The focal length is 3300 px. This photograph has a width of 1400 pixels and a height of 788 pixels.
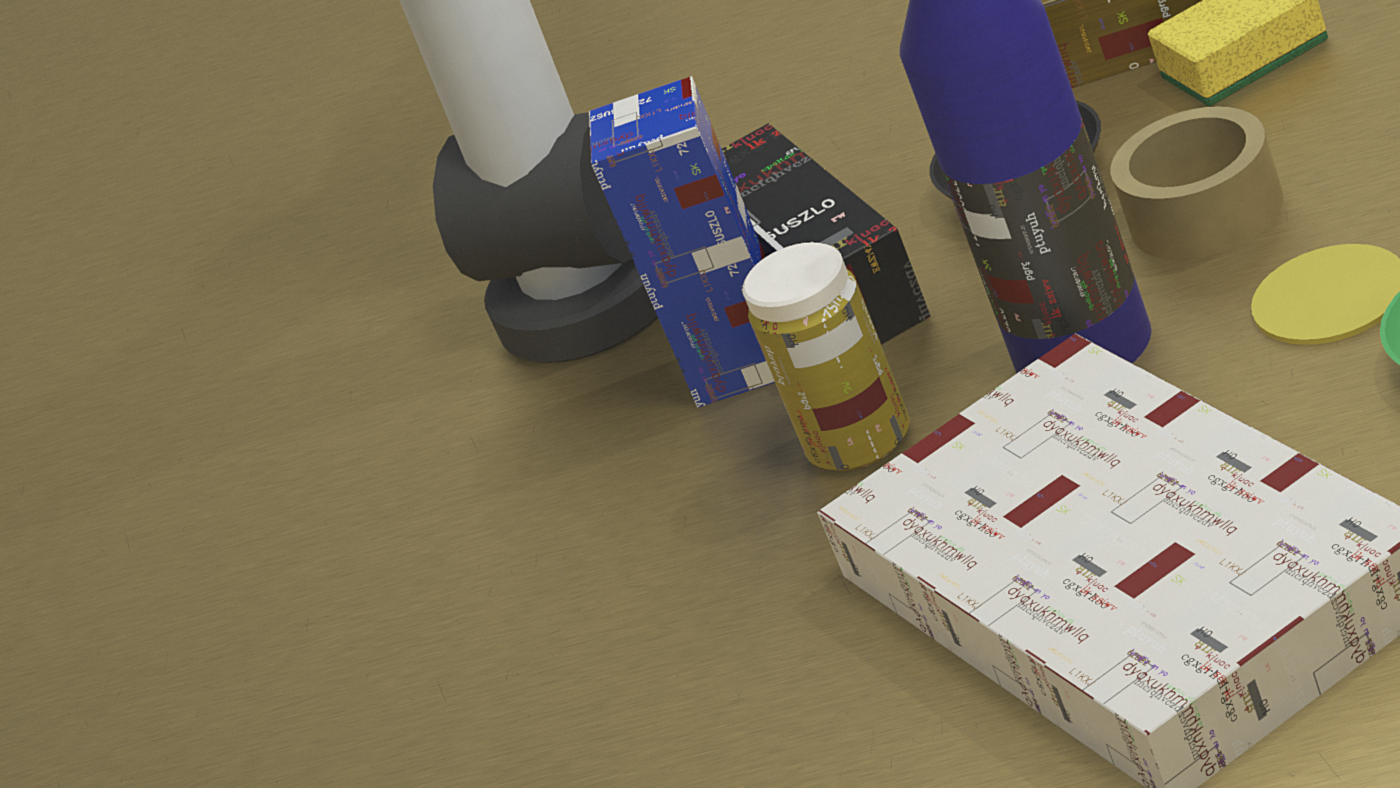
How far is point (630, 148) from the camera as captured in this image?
202.3 cm

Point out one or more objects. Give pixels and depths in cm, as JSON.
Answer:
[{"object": "sponge", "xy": [1233, 43], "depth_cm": 219.3}, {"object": "box", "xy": [684, 232], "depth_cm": 205.7}]

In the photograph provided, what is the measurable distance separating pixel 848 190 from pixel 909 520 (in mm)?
342

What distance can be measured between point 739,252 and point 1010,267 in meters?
0.19

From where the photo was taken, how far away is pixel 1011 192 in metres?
1.92

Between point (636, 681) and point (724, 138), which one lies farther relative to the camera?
point (724, 138)

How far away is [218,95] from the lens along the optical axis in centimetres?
276.7

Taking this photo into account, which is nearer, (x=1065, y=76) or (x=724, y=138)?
(x=1065, y=76)

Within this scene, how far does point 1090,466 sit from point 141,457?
0.78 metres

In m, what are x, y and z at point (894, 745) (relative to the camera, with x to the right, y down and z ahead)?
(0.106, 0.191, 1.794)

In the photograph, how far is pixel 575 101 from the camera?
253.3 centimetres

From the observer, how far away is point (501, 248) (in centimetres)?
220.2

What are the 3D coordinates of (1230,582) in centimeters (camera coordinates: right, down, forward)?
(27.7, 9.9, 172.5)

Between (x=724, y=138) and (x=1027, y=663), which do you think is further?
(x=724, y=138)

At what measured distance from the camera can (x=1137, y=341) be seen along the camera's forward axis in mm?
2002

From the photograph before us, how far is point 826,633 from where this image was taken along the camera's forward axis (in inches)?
74.57

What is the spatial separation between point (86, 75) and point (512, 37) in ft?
2.83

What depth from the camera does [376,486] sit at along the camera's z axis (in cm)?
218.9
